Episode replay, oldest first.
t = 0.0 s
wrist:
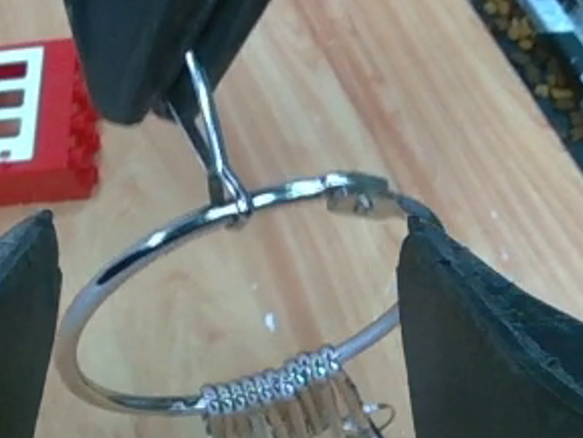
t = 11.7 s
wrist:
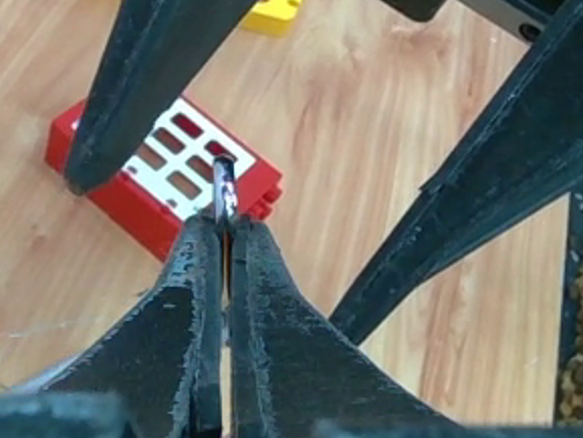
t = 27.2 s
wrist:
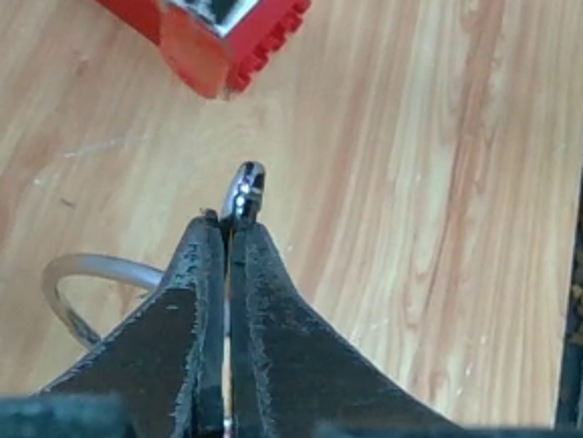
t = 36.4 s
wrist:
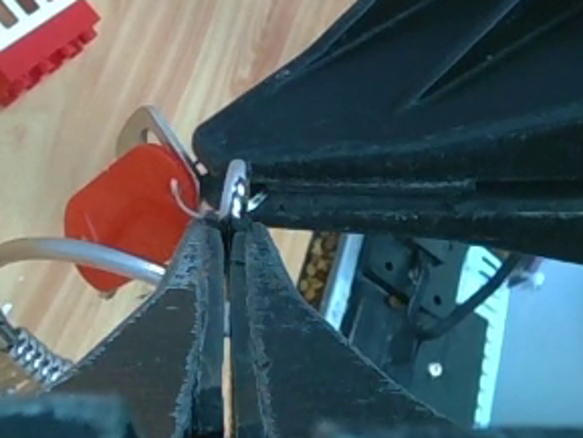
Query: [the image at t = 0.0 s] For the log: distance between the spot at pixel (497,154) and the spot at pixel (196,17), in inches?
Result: 9.7 inches.
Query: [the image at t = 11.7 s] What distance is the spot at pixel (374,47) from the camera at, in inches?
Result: 21.8 inches.
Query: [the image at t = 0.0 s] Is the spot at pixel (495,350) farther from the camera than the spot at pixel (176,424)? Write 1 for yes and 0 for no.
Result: 0
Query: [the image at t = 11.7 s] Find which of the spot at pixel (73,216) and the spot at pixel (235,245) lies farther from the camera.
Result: The spot at pixel (73,216).
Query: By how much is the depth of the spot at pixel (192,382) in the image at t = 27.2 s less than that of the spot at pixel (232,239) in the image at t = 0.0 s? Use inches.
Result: 10.8 inches.
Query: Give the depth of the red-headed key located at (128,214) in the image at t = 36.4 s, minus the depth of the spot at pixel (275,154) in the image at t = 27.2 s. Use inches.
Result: -10.2 inches.
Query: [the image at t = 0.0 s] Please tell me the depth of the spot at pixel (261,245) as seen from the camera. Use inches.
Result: 14.1 inches.
